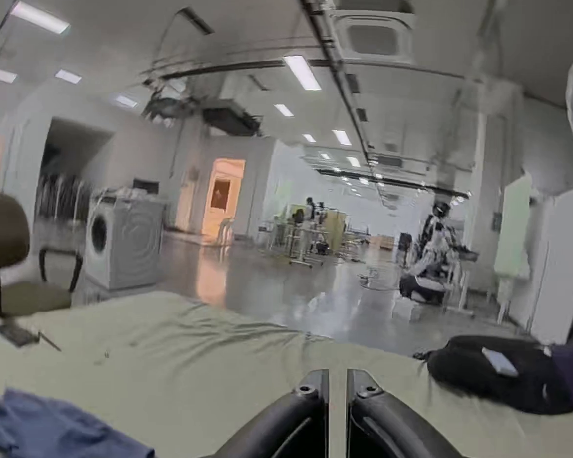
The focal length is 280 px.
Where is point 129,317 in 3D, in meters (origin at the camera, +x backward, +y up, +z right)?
(-0.799, -0.269, -0.518)

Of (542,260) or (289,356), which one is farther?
(542,260)

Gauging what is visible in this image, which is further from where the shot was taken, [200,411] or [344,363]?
[344,363]

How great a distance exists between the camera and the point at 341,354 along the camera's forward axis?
2.713 feet

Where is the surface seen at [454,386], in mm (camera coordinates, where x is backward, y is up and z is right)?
(-635, -470, 486)

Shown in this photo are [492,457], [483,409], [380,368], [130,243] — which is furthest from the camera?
[130,243]

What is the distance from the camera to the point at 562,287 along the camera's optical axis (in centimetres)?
183.1

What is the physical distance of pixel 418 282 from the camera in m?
3.667

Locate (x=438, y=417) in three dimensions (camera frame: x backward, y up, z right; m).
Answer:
(-0.494, -0.454, 0.346)

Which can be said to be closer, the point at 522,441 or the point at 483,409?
the point at 522,441

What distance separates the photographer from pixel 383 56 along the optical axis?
316.2cm

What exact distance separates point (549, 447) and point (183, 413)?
0.823 metres

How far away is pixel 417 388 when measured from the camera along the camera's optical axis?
0.636 meters

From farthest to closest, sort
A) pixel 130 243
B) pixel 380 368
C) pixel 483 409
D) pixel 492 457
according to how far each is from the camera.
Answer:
pixel 130 243 → pixel 380 368 → pixel 483 409 → pixel 492 457

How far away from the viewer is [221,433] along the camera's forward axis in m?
0.408

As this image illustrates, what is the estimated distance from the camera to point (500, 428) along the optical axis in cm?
41.6

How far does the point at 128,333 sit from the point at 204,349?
23.5cm

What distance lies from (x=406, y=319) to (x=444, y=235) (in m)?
1.706

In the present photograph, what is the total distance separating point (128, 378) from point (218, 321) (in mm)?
450

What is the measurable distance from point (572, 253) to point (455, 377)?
264.1 centimetres

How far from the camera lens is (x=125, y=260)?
2.367 metres

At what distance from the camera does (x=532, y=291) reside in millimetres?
2496

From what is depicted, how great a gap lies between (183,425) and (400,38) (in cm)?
381.2
